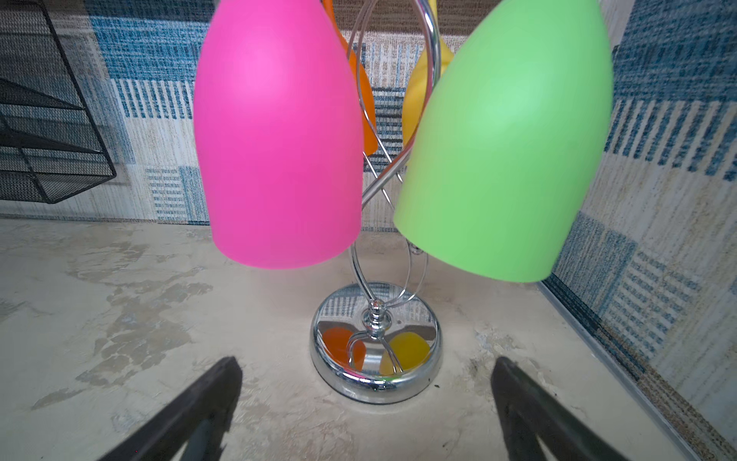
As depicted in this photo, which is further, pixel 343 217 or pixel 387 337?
pixel 387 337

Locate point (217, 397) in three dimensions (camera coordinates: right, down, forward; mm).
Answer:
(-47, 51, 83)

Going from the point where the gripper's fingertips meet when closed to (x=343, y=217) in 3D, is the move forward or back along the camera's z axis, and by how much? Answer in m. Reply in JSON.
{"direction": "forward", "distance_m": 0.027}

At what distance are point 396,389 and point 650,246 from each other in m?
0.327

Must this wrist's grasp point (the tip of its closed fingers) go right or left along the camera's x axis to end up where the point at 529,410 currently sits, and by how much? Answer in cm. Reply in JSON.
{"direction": "right", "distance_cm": 4.7}

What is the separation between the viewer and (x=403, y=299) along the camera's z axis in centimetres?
32.1

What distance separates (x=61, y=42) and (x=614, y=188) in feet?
2.922

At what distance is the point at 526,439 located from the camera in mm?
81

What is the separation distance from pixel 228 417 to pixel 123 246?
0.519m

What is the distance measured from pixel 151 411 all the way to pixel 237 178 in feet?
0.801

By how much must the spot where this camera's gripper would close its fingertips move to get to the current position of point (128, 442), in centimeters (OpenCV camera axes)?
(-5.6, -0.4, -3.5)

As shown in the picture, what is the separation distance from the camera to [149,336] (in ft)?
0.946

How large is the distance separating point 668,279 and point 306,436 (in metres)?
0.396

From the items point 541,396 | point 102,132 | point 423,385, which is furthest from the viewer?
point 102,132

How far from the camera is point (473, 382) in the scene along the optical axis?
0.257 metres

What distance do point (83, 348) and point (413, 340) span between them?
0.349m

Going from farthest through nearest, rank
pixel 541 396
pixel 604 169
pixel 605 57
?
1. pixel 604 169
2. pixel 605 57
3. pixel 541 396

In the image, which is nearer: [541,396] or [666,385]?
[541,396]

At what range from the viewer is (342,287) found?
1.240ft

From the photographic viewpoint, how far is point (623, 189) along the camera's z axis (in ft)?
1.081

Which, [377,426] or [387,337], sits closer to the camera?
[377,426]

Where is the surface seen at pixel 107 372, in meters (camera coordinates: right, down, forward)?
(-0.250, 0.131, 0.251)

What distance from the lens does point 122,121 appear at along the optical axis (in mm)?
493

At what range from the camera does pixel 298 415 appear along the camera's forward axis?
225 millimetres

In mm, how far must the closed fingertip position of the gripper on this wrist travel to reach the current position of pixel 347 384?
168

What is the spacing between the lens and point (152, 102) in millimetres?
479

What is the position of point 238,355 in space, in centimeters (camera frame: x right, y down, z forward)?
(-13.3, 12.5, 27.3)
